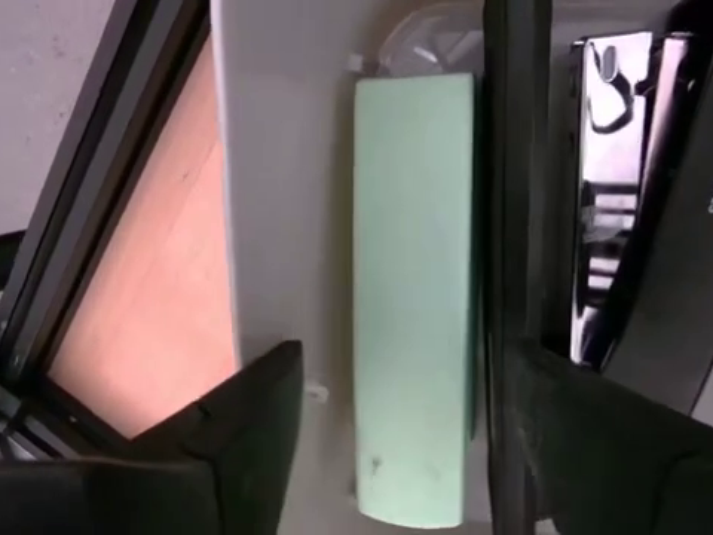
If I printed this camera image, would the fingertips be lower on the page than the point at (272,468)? No.
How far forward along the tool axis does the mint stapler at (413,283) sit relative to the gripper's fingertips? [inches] 0.2 in.
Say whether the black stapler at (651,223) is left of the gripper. No.
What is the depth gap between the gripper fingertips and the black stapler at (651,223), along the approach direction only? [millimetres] 8 mm.
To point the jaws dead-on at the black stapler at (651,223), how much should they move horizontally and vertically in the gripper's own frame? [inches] Right: 2.2 in, up: 1.1 in.
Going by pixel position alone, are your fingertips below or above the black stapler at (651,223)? Below.
